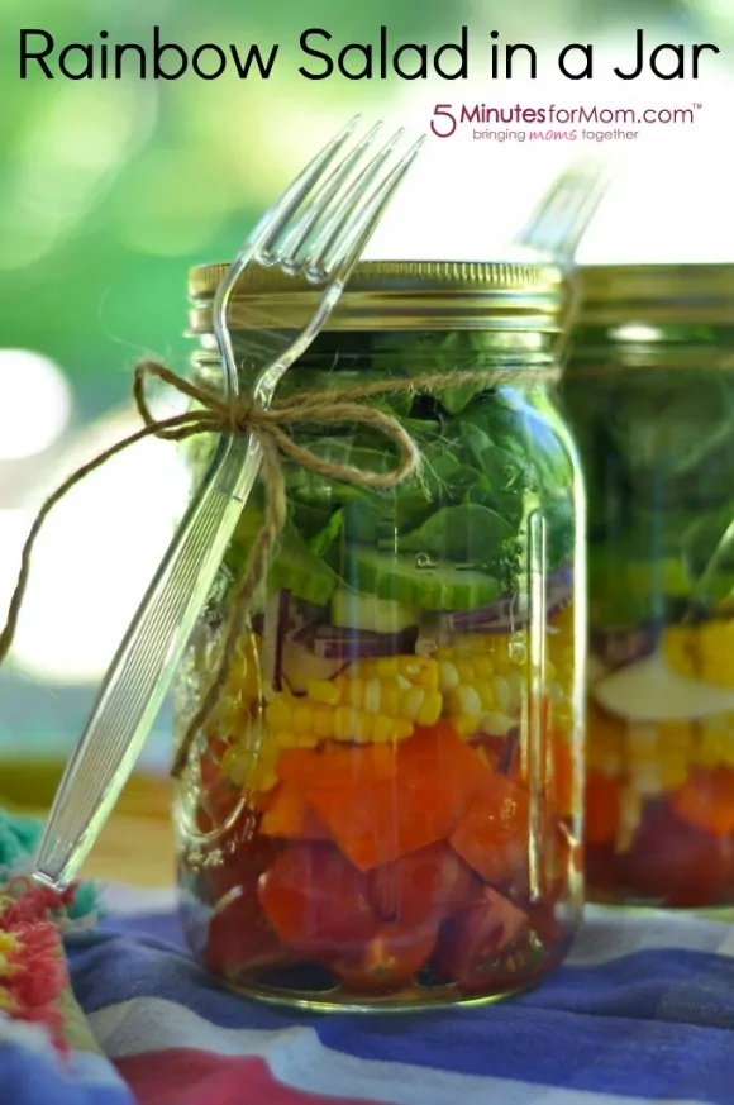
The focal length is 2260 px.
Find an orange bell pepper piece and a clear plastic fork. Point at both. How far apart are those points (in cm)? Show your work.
Orange bell pepper piece: at (403, 799), depth ≈ 51.9 cm
Clear plastic fork: at (230, 477), depth ≈ 51.5 cm
Gap in the image plane ≈ 8.4 cm
Depth gap = 51.9 − 51.5 = 0.4 cm
Distance = √(gap in the image plane² + depth gap²) = √(8.4² + 0.4²) = 8.4 cm
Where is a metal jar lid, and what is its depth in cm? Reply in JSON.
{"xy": [401, 295], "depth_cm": 51.2}
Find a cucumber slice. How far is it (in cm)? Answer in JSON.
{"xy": [420, 581], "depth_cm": 51.6}
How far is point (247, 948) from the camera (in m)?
0.532
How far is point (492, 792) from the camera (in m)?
0.528
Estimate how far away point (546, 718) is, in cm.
54.5
